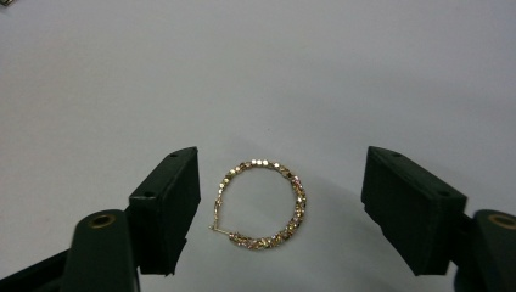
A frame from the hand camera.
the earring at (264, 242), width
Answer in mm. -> 43 mm
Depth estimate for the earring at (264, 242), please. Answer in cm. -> 12 cm
